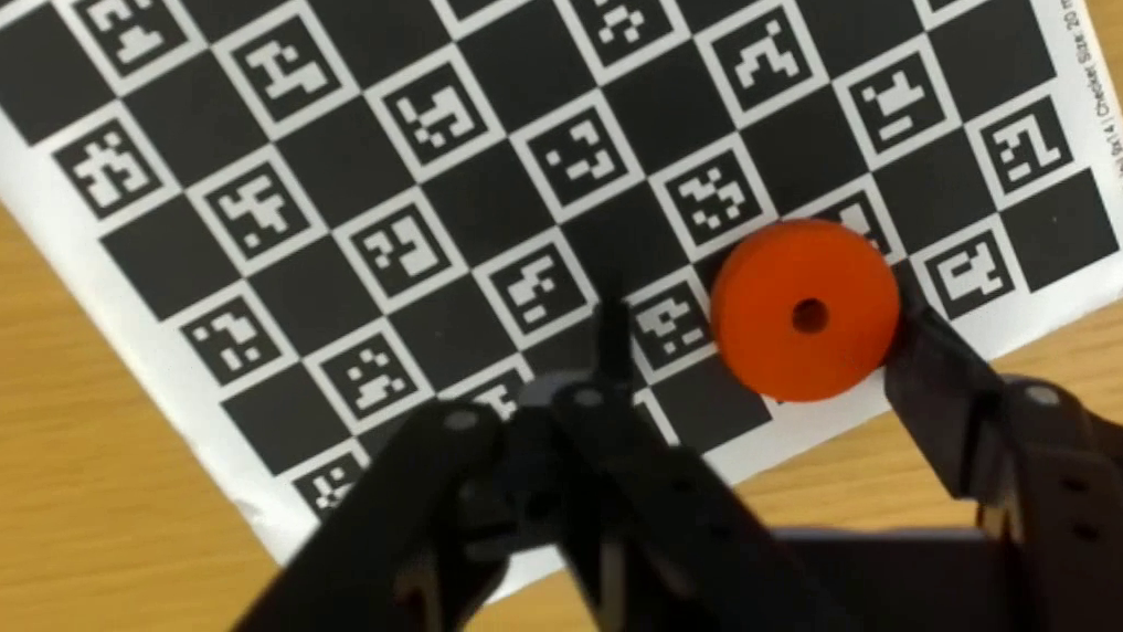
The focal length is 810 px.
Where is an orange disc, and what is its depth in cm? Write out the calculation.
Pixel: (805, 304)
Edges: (720, 346), (891, 274)
Apparent span = sqrt((891 - 720)^2 + (346 - 274)^2) = 186 px
Physical span ≈ 3.6 cm
Distance = focal length * physical span / apparent span = 810 * 3.6 / 186 = 15.7 cm
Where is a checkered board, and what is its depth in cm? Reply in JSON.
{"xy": [378, 92], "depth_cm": 15.3}
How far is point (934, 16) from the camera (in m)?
0.153
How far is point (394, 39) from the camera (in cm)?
15.0
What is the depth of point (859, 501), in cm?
19.6
